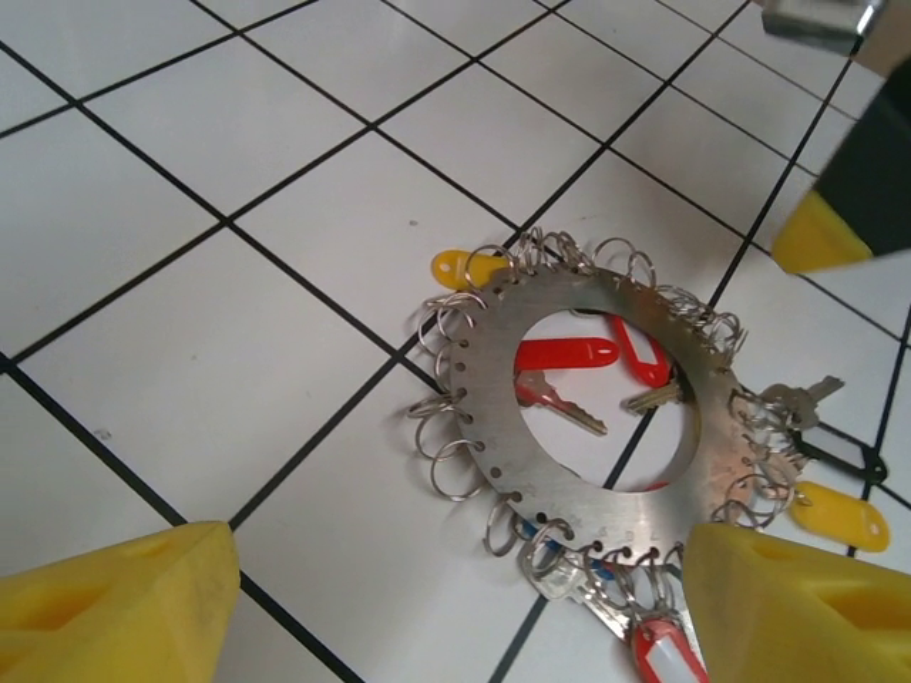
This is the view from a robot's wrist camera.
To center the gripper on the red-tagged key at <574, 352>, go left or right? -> right
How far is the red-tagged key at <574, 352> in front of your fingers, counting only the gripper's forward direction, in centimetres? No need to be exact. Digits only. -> 15
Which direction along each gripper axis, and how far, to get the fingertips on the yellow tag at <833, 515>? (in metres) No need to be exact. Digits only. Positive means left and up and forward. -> -0.16, -0.10, 0.11
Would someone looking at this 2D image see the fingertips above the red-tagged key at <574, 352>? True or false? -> False.
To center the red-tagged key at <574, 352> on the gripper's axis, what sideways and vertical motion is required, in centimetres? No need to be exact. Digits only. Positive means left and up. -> -5, -4
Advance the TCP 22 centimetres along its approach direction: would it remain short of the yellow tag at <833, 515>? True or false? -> False.
